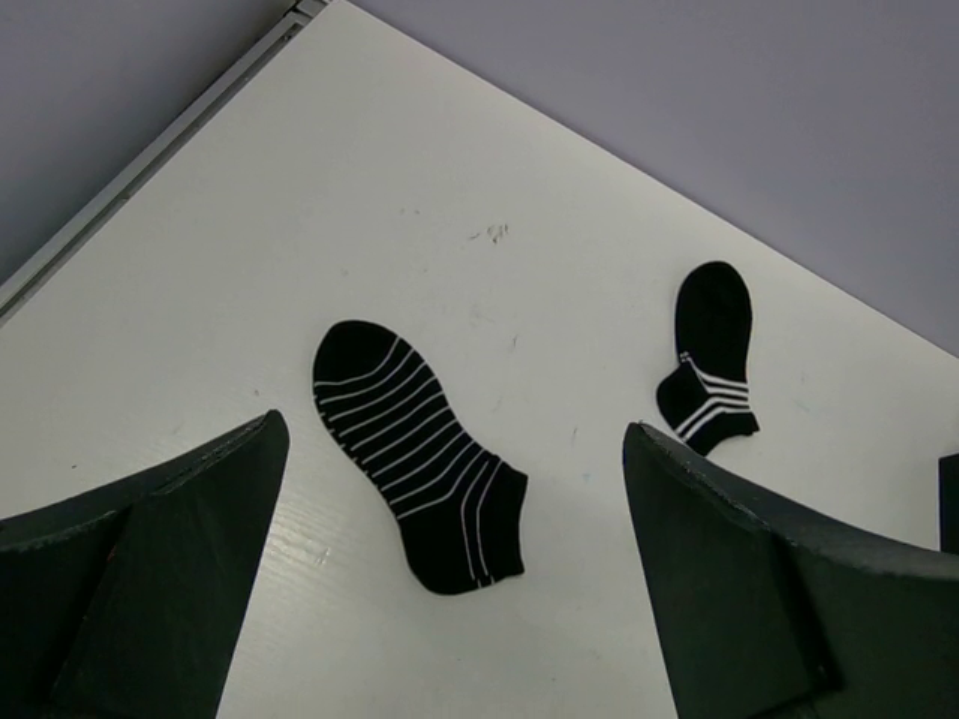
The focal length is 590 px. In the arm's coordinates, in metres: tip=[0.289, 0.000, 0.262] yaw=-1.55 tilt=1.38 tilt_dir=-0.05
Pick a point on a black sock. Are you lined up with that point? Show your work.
Black sock: at (454, 495)
Spot straight below the gripper: (328, 570)
Offset right in the picture: about 0.076 m
Offset up in the picture: about 0.053 m
Picture right, in the arm's axes = (cos(yaw), sin(yaw)) = (cos(-1.55), sin(-1.55)) = (0.021, -1.000)
Picture up, in the arm's axes = (-sin(yaw), cos(yaw)) = (1.000, 0.021)
Move = offset right * picture right + offset up * picture up = 0.076 * (0.021, -1.000) + 0.053 * (1.000, 0.021) = (0.055, -0.075) m
Goal = tip + move = (0.289, 0.000) + (0.055, -0.075) = (0.344, -0.075) m
Length of the move = sqrt(0.055^2 + (-0.075)^2) = 0.093 m
Lined up (within 0.02 m)? 0.093 >= 0.02, so no
